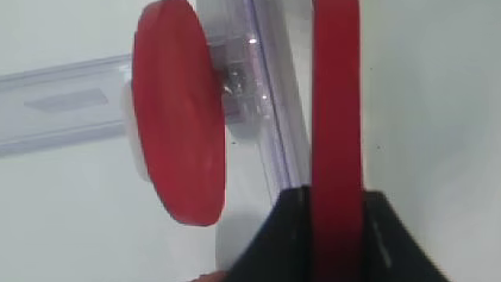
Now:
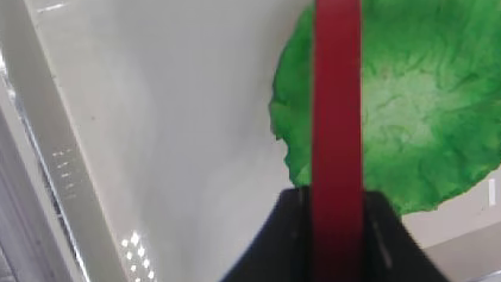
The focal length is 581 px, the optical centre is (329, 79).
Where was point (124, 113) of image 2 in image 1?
[406, 146]
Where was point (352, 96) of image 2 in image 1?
moved
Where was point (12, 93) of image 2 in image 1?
hidden
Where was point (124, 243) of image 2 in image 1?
hidden
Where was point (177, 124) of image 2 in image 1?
[450, 160]
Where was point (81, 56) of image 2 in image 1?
[380, 92]
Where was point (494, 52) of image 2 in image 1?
out of view
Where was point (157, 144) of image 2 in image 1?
[429, 176]
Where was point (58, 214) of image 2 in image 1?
hidden
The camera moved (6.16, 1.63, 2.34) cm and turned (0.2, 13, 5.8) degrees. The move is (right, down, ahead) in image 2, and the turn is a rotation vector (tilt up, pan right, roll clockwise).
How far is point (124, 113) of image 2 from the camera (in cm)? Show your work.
In image 1: (406, 146)
Lens distortion: small
Corrected for the turn = (406, 146) rotated by (-0.2, -13, -5.8) degrees = (280, 146)
Disparity in x = 280 − 124 = 156 px
Pixels from centre = 280 − 329 = -49 px
Depth = (focal length × move right − pixels from centre × move ahead) / disparity = (581 × 6.16 − (-49) × 2.34) / 156 = (3578.96 − (-114.66)) / 156 = 3693.62 / 156 = 23.7 cm
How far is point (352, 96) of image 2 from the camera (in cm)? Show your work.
In image 1: it moved, so can't triangulate
Depth by eye ≈ 9.8 cm
